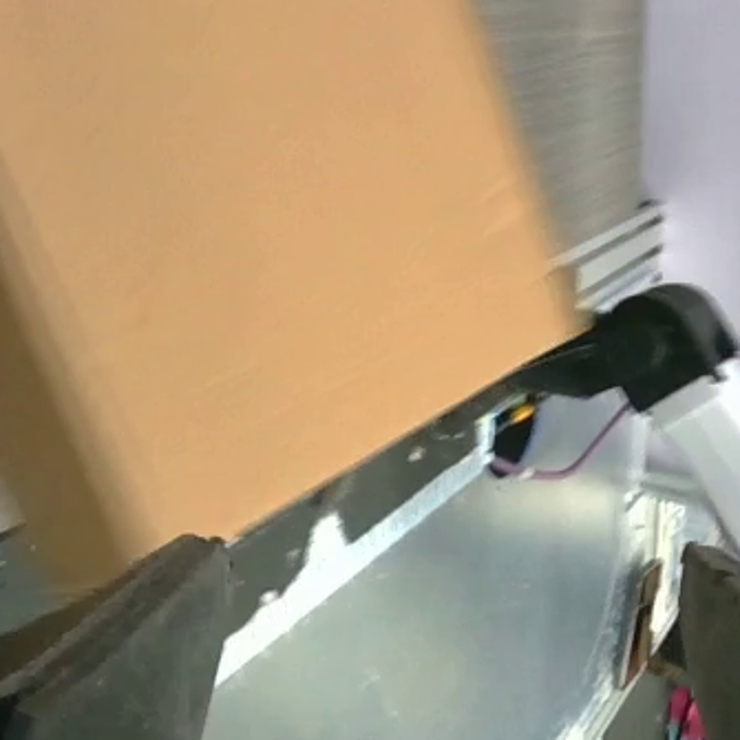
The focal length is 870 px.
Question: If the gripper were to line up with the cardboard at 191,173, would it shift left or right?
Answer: left

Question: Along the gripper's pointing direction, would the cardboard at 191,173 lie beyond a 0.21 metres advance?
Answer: no

